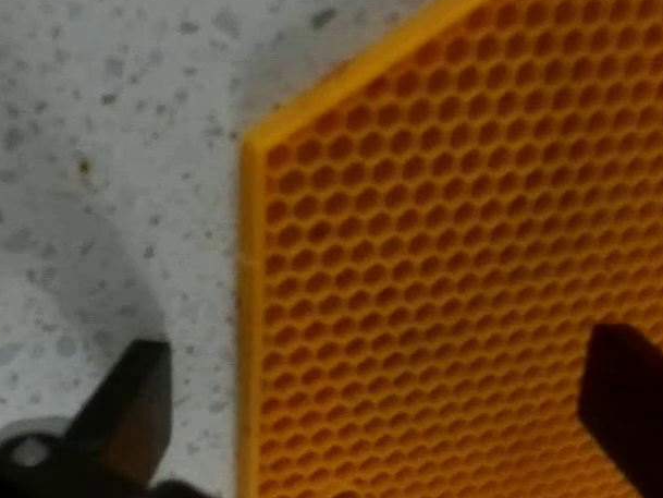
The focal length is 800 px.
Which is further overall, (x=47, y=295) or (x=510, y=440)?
(x=510, y=440)

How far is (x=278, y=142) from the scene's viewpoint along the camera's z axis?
13.6 centimetres

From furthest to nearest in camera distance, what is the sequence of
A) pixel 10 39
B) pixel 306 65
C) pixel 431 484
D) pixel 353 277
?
pixel 431 484
pixel 353 277
pixel 306 65
pixel 10 39

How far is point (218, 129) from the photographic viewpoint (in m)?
0.134

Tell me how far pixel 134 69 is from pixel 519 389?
11.6 centimetres

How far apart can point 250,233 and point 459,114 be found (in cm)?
4.4

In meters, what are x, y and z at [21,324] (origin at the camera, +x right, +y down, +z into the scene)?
(-0.054, 0.013, 0.133)

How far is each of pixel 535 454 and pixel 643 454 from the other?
5.7 centimetres

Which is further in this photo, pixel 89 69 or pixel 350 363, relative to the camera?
pixel 350 363

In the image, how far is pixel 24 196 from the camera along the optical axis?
4.88 inches

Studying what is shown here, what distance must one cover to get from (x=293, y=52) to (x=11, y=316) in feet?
0.216

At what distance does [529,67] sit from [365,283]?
0.165 ft

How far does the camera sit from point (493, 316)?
177 millimetres

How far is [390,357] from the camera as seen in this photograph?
0.173 meters

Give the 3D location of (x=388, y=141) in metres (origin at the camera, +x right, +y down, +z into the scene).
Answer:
(0.010, -0.019, 0.147)

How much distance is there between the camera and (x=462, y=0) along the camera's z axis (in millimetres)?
143

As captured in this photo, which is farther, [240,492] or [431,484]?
[431,484]

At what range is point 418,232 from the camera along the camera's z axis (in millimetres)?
158

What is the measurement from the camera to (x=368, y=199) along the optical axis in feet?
0.500

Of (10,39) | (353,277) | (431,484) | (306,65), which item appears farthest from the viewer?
(431,484)

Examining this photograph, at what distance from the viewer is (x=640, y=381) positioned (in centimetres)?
14.8

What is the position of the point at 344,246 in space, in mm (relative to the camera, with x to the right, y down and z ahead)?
(2, 0, 152)

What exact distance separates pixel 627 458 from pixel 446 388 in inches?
1.59
